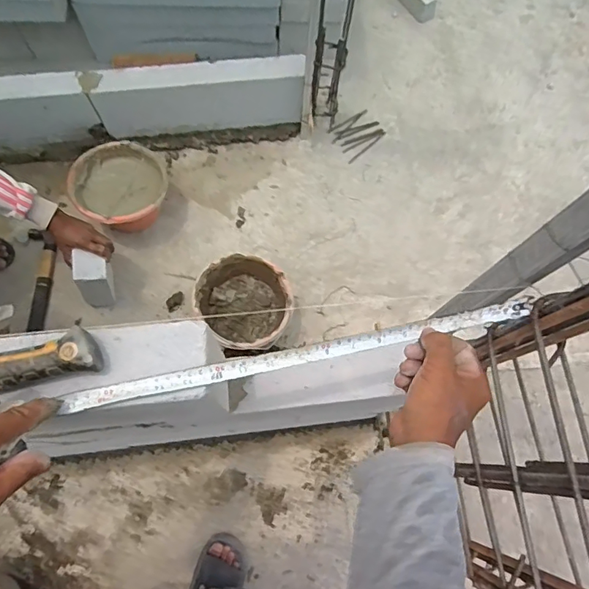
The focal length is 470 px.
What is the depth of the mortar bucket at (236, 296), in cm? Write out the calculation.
Opposite edges: (191, 302), (293, 302)
True size ~ 26.8 cm
Apparent size = 293 - 191 = 102 px
Depth = focal length * true size / apparent size = 470 * 26.8 / 102 = 123.5 cm
